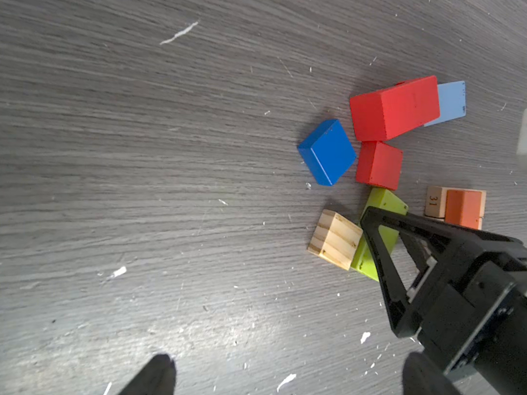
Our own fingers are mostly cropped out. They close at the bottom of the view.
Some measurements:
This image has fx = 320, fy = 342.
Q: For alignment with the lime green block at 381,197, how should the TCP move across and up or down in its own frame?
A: 73 mm right, 23 mm down
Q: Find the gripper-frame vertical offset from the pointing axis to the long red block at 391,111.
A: 34 mm up
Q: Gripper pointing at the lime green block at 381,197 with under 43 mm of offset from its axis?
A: No
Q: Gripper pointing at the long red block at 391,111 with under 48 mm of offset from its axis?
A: No
